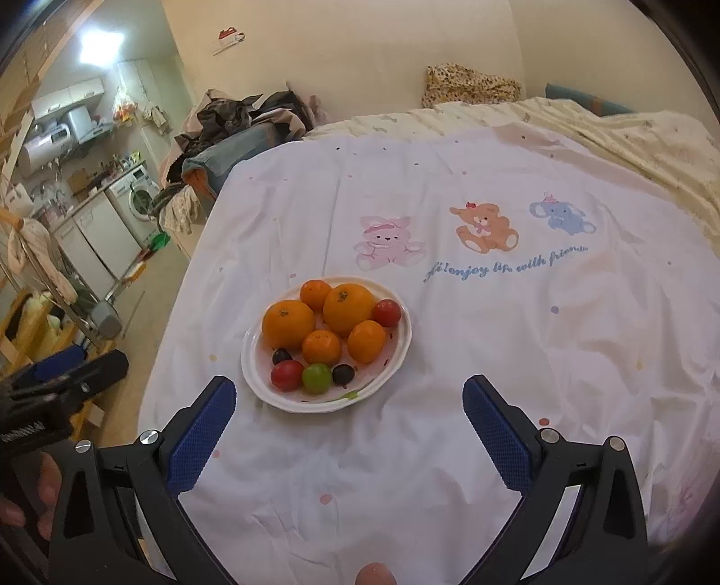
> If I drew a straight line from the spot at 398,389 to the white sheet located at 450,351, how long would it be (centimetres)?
6.7 cm
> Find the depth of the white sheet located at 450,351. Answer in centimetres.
26.8 cm
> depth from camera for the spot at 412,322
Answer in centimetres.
30.8 cm
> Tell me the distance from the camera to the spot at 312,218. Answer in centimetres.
52.2 cm
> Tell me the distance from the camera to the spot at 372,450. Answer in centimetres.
22.0 cm
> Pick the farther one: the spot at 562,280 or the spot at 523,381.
The spot at 562,280
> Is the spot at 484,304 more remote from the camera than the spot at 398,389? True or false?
True
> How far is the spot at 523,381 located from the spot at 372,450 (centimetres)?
15.5 cm
